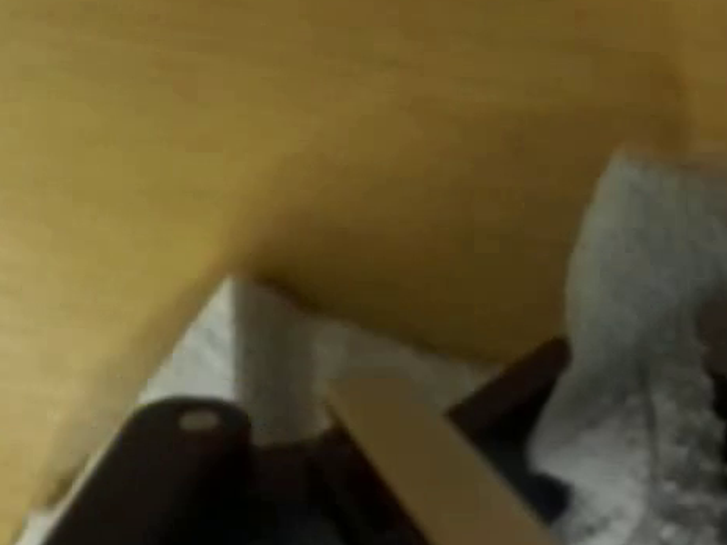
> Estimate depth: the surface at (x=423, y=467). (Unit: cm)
11.5 centimeters.
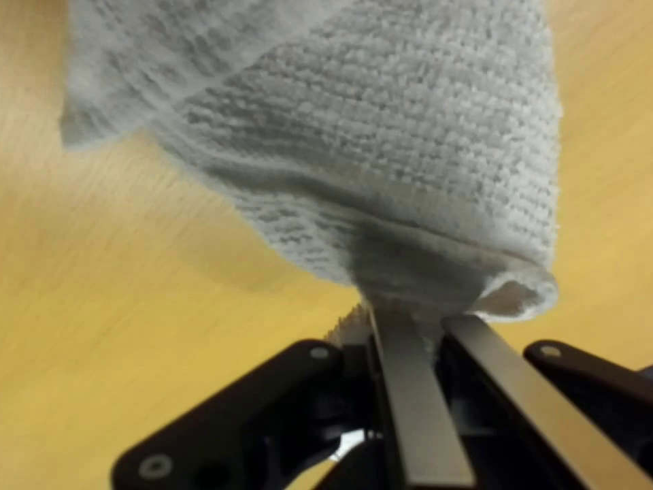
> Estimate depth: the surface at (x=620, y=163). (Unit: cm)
29.3 centimeters.
